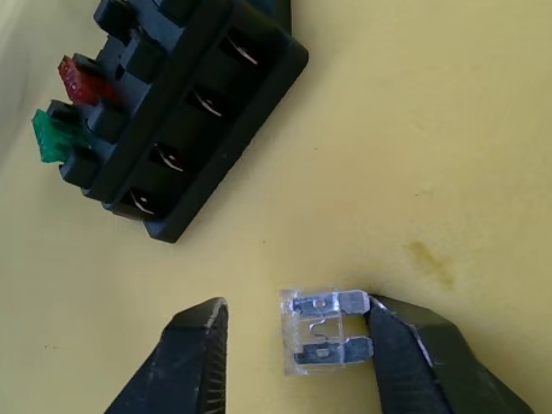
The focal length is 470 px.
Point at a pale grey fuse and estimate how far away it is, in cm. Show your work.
Pixel: (322, 331)
Edge pixels: (324, 291), (329, 366)
Size in the image = √((329 - 324)² + (366 - 291)²) = 75 px
Real size ≈ 1.5 cm
Distance = focal length × real size / size in the image = 470 × 1.5 / 75 = 9.4 cm
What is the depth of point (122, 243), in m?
0.160
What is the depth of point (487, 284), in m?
0.080
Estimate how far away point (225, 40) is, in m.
0.109
